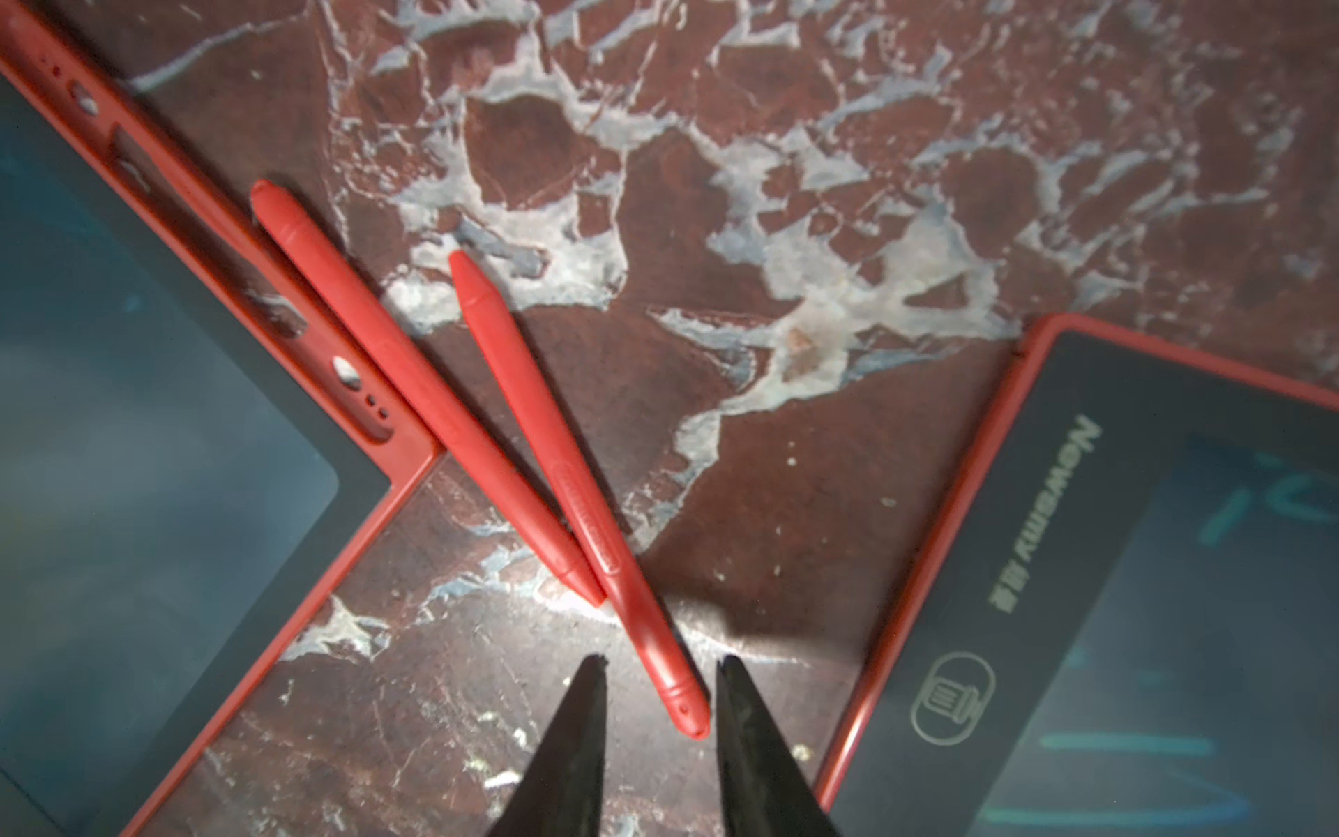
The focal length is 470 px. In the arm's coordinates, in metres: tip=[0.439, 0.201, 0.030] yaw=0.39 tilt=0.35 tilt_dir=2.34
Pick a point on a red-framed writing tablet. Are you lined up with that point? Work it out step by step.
Red-framed writing tablet: at (146, 433)
Spot straight below the gripper: (667, 646)
Error right in the image ≈ -0.133 m
Error up in the image ≈ 0.042 m
Image right, in the arm's axes = (cos(yaw), sin(yaw)) = (cos(0.39), sin(0.39)) = (0.925, 0.380)
Image up, in the arm's axes = (-sin(yaw), cos(yaw)) = (-0.380, 0.925)
Move = error right × image right + error up × image up = -0.133 × (0.925, 0.380) + 0.042 × (-0.380, 0.925) = (-0.139, -0.012) m
New position = tip + move = (0.439, 0.201) + (-0.139, -0.012) = (0.300, 0.189) m
Length of the move = √((-0.139)² + (-0.012)²) = 0.140 m
Lined up (within 0.02 m)? 0.140 ≥ 0.02, so no
